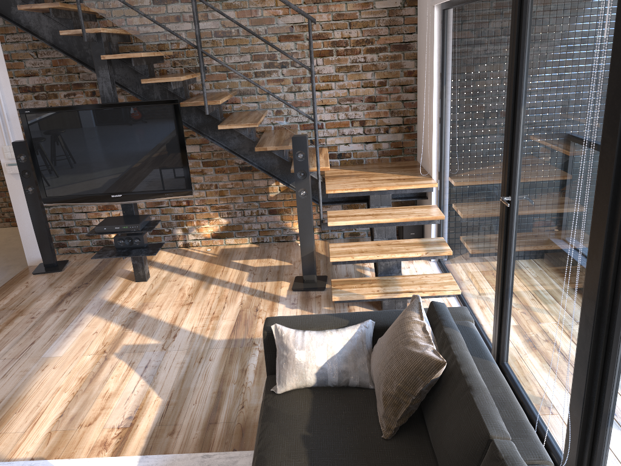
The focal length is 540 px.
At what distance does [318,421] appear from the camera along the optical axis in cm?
219

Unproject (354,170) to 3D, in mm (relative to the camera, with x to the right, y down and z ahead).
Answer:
(397, -642, 4856)

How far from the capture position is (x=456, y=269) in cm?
405

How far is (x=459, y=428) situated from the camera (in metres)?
1.78

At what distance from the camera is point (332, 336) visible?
241cm

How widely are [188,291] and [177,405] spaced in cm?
153

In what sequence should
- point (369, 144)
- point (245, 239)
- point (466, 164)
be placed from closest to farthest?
point (466, 164), point (369, 144), point (245, 239)

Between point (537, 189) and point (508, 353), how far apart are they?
1020 millimetres

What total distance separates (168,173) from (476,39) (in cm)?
241

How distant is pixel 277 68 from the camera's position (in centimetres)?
388

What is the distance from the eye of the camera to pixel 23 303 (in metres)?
4.37

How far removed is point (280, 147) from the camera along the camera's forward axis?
163 inches

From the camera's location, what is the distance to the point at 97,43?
3983mm

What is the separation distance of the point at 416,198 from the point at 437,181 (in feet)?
0.98

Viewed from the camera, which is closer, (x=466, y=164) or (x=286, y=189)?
(x=466, y=164)

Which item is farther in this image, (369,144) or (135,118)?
(369,144)

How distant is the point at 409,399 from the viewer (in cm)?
206

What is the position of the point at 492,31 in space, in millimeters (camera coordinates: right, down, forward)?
(987, -1134, 2914)

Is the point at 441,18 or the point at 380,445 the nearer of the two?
the point at 380,445

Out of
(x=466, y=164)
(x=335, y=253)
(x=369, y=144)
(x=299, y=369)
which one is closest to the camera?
(x=299, y=369)

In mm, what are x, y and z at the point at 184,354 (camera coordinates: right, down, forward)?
(-816, 731, 3470)

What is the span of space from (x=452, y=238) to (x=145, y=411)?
8.18ft

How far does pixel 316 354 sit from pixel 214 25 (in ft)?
8.40
